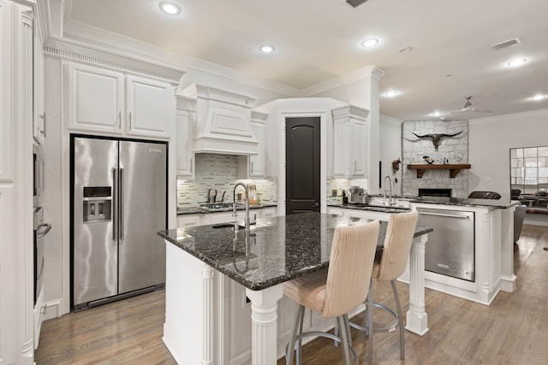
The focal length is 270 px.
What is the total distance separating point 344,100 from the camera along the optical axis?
4.82 meters

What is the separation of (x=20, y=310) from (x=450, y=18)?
15.3ft

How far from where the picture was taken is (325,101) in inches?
175

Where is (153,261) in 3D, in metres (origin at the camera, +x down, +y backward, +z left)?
(0.89, -3.02, 1.35)

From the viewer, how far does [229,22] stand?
3.17 m

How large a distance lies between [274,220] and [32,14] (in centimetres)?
226

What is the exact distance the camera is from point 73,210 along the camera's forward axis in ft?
8.45

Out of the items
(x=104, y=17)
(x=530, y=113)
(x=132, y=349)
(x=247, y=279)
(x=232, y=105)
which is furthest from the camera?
(x=530, y=113)

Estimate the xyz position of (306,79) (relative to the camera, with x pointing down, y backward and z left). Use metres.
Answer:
(-1.91, -4.94, -0.59)

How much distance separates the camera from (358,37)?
3465 millimetres

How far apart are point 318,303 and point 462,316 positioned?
208cm

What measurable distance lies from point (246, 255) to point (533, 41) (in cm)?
478

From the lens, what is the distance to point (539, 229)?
6730mm

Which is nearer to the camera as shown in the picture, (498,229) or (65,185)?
(65,185)

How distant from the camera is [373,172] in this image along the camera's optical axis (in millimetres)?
4562

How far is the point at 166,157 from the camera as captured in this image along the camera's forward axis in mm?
3115

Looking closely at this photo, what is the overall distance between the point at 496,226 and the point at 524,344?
53.0 inches

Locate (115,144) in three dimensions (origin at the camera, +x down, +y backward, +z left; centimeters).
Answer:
(-39, -275, 163)

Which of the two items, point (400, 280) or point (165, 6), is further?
point (400, 280)

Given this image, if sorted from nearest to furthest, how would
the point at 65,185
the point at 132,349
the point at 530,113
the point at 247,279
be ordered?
the point at 247,279 → the point at 132,349 → the point at 65,185 → the point at 530,113

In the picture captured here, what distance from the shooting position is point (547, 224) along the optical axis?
7.04 metres

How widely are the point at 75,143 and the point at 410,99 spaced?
21.1 ft
